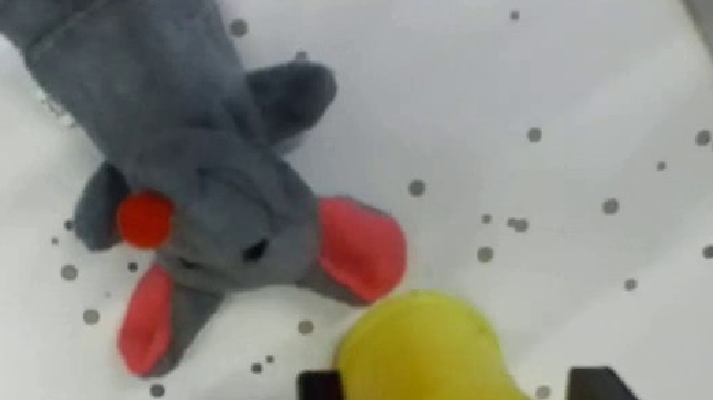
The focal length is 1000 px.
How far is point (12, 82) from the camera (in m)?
0.174
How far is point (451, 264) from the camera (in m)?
0.187
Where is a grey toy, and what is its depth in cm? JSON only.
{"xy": [196, 194], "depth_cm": 14.1}
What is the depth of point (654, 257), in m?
0.189
